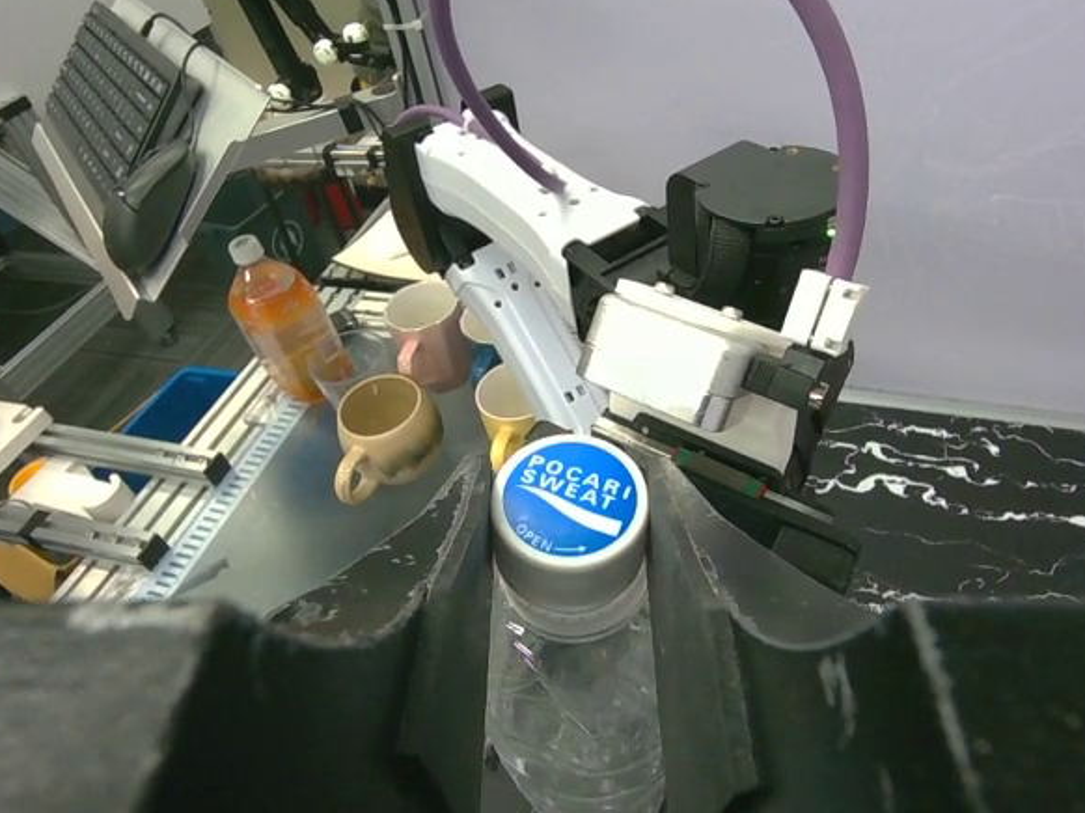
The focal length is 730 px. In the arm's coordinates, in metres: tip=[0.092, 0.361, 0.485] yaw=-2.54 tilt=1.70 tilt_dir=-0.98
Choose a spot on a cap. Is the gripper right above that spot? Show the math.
Cap: pixel (569, 495)
Spot straight below the gripper: below the picture
Offset right in the picture ~ 0.001 m
Offset up in the picture ~ -0.021 m, after correcting for the viewing angle (in raw pixels, the point is above the landing spot)
Picture right, in the arm's axes = (cos(yaw), sin(yaw)) = (cos(-2.54), sin(-2.54)) = (-0.824, -0.566)
Picture up, in the arm's axes = (-sin(yaw), cos(yaw)) = (0.566, -0.824)
Move = offset right * picture right + offset up * picture up = 0.001 * (-0.824, -0.566) + (-0.021) * (0.566, -0.824) = (-0.013, 0.017) m
Goal = tip + move = (0.092, 0.361) + (-0.013, 0.017) = (0.079, 0.378) m
Length of the move = sqrt((-0.013)**2 + 0.017**2) = 0.021 m
Lined up (within 0.02 m)? 0.021 >= 0.02, so no
